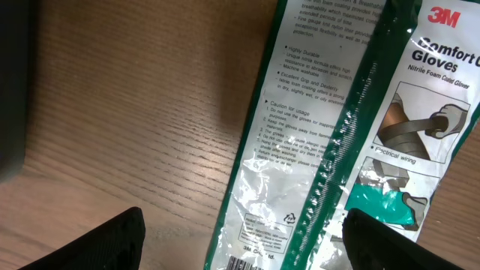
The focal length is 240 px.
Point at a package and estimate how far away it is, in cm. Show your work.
Pixel: (364, 113)
Edges: (250, 110), (448, 166)
Size in pixels = √((448 - 250)² + (166 - 110)²) = 206 px
True size ≈ 12.6 cm
Depth = focal length · true size / size in pixels = 240 · 12.6 / 206 = 14.7 cm
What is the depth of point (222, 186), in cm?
17.7
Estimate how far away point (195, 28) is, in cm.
15.4
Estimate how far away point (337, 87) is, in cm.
14.2
